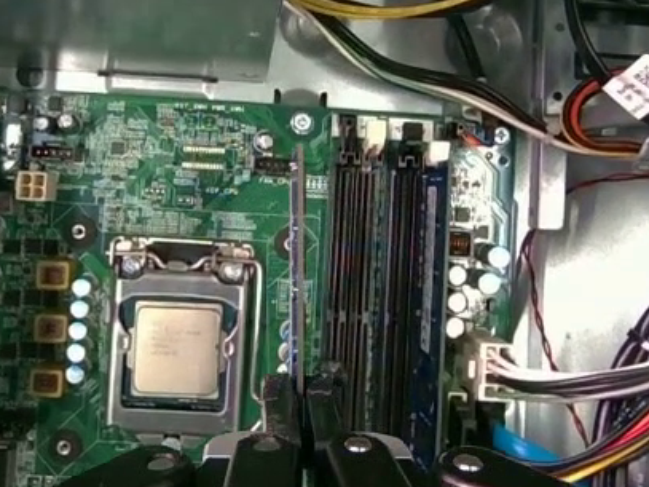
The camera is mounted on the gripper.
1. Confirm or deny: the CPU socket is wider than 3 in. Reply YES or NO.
NO.
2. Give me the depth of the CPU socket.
Roughly 8.5 in from the viewpoint.
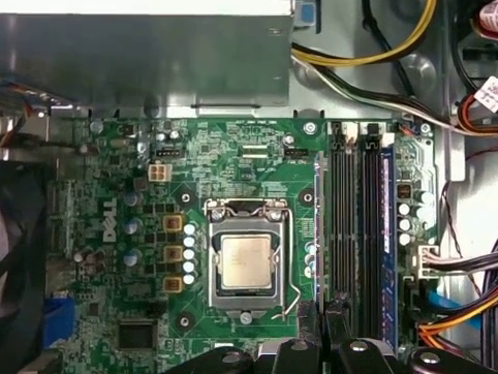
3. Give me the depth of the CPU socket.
Roughly 9.8 in from the viewpoint.
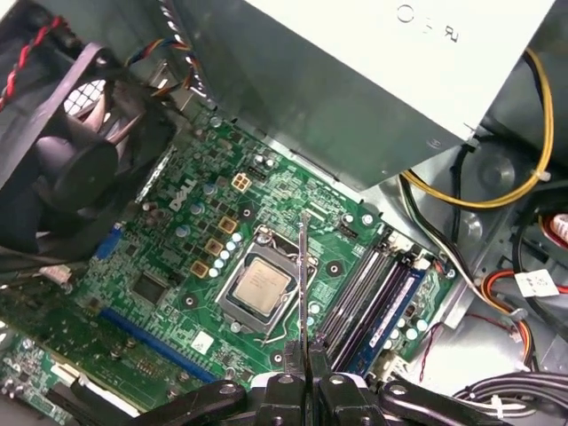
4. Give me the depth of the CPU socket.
Roughly 9.7 in from the viewpoint.
